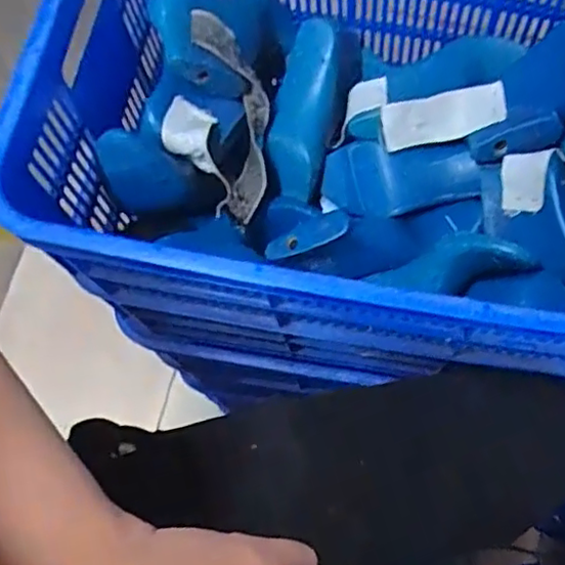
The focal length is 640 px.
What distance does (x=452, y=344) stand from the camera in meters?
0.565

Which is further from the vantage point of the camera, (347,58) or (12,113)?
(347,58)

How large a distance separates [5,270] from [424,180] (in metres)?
1.068

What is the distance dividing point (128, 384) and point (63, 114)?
102.8 centimetres

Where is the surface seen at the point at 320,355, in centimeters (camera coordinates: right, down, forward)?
(4.3, 8.1, 70.2)

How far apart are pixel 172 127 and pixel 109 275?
0.618 feet

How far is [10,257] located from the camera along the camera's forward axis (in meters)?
1.464

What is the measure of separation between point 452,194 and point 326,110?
17.9 cm

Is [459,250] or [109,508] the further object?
[459,250]

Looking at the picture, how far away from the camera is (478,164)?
67.5 centimetres

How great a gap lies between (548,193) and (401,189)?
164mm

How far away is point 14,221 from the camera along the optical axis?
1.636 ft

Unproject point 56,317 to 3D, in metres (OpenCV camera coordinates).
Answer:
(-0.494, 0.082, 1.492)

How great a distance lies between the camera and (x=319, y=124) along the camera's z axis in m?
0.761

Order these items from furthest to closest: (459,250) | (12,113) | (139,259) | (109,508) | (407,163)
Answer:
(407,163)
(459,250)
(12,113)
(139,259)
(109,508)

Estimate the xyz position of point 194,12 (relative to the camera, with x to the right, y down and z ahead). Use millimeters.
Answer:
(-85, -272, 686)

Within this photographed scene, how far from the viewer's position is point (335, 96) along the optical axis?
75.5 centimetres

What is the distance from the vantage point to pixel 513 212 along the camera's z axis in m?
0.643

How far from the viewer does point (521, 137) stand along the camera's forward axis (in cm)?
64.7

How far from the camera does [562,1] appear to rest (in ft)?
2.234

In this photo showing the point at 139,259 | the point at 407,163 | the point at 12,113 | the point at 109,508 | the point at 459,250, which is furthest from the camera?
the point at 407,163

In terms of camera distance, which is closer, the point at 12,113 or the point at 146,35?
the point at 12,113

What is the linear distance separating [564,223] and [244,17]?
443 millimetres
